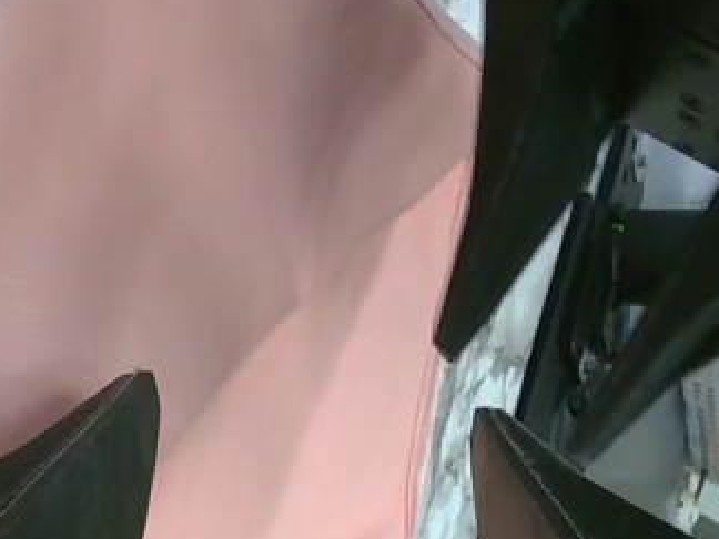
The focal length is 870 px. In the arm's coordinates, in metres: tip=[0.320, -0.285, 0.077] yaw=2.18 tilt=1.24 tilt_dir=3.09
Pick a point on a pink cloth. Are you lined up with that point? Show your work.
Pink cloth: at (167, 216)
Going straight down, the gripper lands at: (80, 404)
Error right in the image ≈ 0.025 m
Error up in the image ≈ 0.040 m
Image right, in the arm's axes = (cos(yaw), sin(yaw)) = (cos(2.18), sin(2.18)) = (-0.572, 0.820)
Image up, in the arm's axes = (-sin(yaw), cos(yaw)) = (-0.820, -0.572)
Move = error right * image right + error up * image up = 0.025 * (-0.572, 0.820) + 0.040 * (-0.820, -0.572) = (-0.047, -0.002) m
New position = tip + move = (0.320, -0.285) + (-0.047, -0.002) = (0.273, -0.287) m
Length of the move = sqrt((-0.047)^2 + (-0.002)^2) = 0.047 m
Lined up (within 0.02 m)? 0.047 >= 0.02, so no
